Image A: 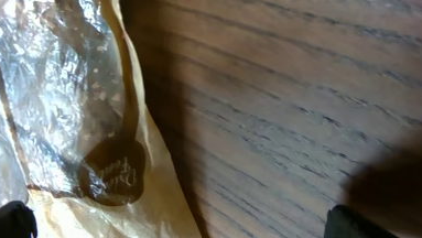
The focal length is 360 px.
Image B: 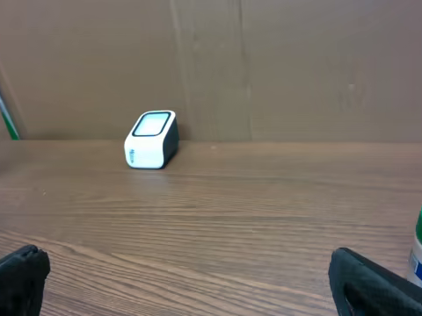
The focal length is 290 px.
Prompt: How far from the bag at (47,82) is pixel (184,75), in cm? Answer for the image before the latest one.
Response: Approx. 4.1 cm.

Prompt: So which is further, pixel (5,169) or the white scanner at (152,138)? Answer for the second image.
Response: Pixel (5,169).

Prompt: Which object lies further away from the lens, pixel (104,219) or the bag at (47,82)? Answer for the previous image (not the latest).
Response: Pixel (104,219).

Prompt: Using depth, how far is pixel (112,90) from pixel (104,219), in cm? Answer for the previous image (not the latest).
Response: Approx. 4.5 cm.

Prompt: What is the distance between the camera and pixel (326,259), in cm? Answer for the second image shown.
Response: Approx. 32.4 cm.

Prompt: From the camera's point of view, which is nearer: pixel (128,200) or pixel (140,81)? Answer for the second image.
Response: Pixel (128,200).

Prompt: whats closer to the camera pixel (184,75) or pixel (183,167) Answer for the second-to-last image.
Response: Pixel (184,75).

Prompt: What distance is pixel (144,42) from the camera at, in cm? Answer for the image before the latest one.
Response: Approx. 11.5 cm.

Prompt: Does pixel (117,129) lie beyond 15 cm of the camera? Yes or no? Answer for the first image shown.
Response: No.

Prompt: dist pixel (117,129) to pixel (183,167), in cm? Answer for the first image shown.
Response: Approx. 3.7 cm.

